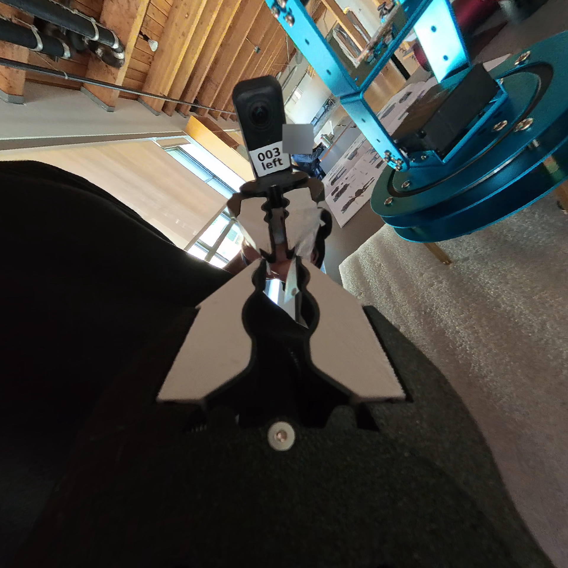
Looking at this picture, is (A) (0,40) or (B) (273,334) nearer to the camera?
(B) (273,334)

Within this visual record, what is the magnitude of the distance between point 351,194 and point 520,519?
1.584ft

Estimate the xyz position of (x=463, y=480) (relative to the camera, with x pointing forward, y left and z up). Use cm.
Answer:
(4.8, -3.6, -4.0)

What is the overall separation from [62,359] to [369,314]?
0.708ft

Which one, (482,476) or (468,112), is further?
(468,112)

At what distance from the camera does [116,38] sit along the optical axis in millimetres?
2306

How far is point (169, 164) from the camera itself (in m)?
3.237

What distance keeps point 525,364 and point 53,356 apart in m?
0.292

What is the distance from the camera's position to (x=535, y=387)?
111 millimetres

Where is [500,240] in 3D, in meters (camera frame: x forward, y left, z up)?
(0.164, -0.150, 0.030)

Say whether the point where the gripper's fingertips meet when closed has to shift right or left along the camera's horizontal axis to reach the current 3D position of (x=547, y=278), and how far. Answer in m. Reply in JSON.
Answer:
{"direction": "right", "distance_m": 0.146}

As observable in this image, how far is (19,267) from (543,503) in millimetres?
341

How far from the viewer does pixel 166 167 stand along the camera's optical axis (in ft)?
10.309

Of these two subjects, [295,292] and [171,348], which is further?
[295,292]

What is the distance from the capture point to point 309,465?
0.047 metres

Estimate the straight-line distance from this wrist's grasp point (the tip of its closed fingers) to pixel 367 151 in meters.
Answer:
0.493

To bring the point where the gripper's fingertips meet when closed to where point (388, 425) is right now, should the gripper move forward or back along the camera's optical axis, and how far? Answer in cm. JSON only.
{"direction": "back", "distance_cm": 9.5}

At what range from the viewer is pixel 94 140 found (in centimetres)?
237.8

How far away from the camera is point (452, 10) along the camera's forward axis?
0.391ft

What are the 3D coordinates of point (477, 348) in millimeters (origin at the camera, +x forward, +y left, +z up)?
(139, -113, -38)

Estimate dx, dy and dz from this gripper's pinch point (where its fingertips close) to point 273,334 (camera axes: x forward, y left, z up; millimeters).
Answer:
(140, 12, -77)

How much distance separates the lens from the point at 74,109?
251.5cm

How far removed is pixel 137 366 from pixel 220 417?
32mm

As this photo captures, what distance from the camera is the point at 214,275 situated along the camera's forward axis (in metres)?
0.316

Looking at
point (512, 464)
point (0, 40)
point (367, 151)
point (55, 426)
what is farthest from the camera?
point (0, 40)

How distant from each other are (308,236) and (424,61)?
1.874ft

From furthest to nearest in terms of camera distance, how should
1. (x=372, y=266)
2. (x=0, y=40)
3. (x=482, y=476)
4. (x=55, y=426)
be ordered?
(x=0, y=40) > (x=372, y=266) > (x=55, y=426) > (x=482, y=476)
